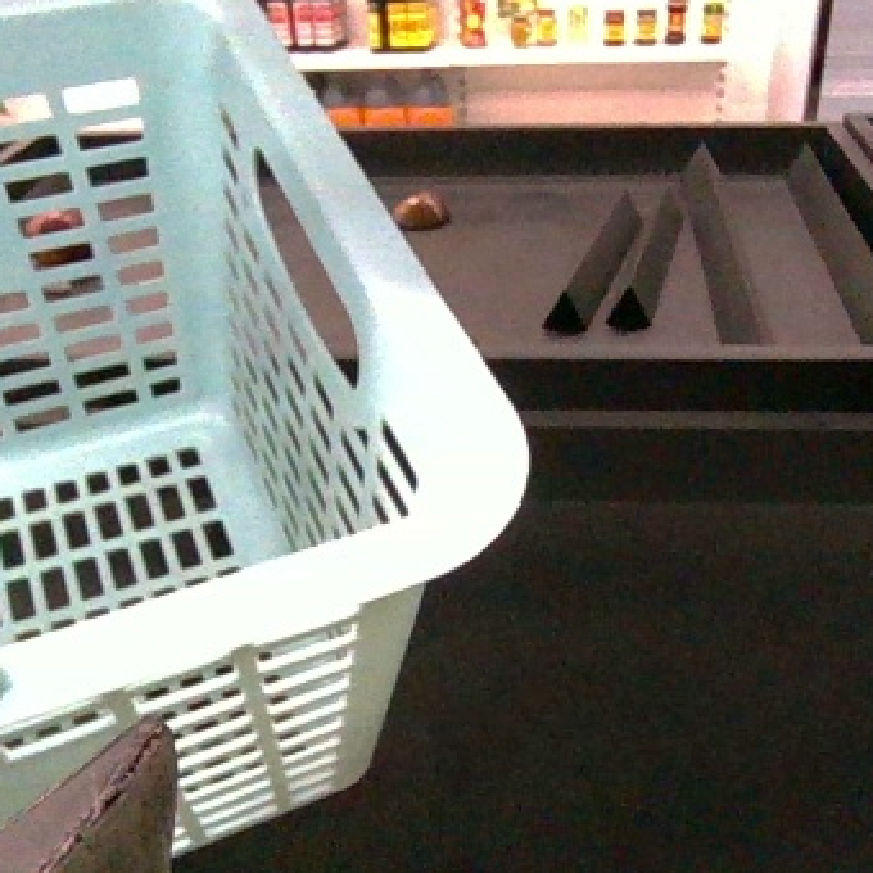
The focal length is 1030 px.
Input: Relative to the hand, does the pale aqua basket seen at (437,391) fall on the left or right?
Output: Hmm, left.
Input: In the direction the gripper is pointing, how far off is the pale aqua basket seen at (437,391)?
Output: Around 150 millimetres to go.
